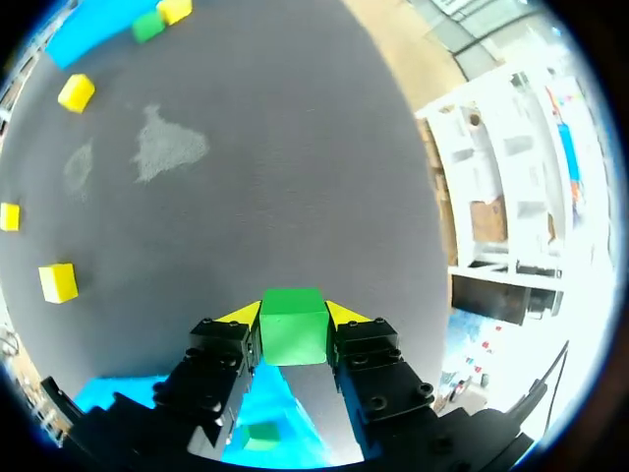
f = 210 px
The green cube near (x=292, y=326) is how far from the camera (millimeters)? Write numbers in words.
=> eighty-four millimetres
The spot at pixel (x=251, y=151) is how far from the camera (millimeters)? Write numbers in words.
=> one hundred forty-one millimetres
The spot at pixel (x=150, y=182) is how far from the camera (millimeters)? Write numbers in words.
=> one hundred twenty-two millimetres
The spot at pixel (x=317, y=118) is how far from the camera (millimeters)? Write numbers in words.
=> one hundred fifty-three millimetres
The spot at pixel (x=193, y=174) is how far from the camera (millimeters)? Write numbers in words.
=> one hundred thirty-one millimetres
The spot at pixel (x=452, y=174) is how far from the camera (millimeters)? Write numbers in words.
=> nine hundred ninety-four millimetres
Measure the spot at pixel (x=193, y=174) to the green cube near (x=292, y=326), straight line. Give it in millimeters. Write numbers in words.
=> one hundred twenty millimetres
